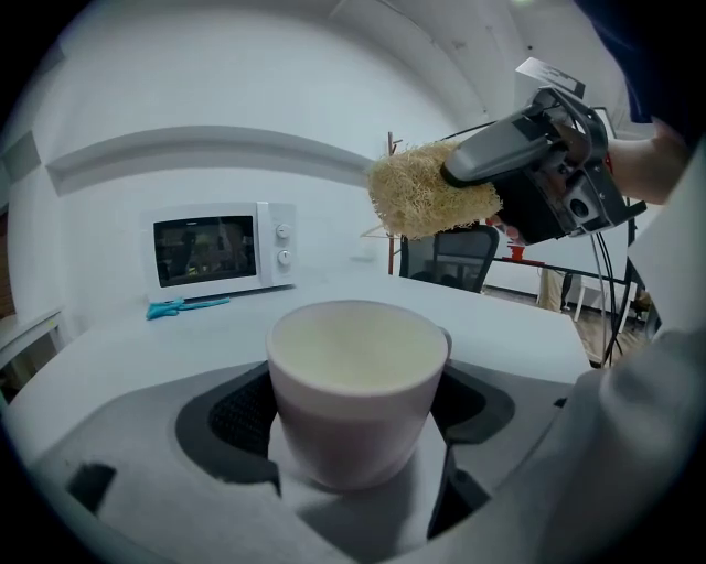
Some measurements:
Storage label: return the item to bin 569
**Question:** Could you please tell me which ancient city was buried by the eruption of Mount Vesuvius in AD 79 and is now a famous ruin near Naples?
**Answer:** Pompeii

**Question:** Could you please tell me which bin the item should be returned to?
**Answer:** The item should be returned to bin 569.

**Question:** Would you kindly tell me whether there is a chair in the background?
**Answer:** Yes, there is a dark chair behind the table.

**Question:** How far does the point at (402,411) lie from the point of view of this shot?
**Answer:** 0.064 m

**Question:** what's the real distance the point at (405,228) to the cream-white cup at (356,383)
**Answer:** 0.097 m

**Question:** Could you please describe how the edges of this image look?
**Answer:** Dark and rounded, like a fisheye view

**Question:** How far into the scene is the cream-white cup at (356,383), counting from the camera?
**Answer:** 0.062 m

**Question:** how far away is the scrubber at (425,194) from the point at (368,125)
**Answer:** 1.315 m

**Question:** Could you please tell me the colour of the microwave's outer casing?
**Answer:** White

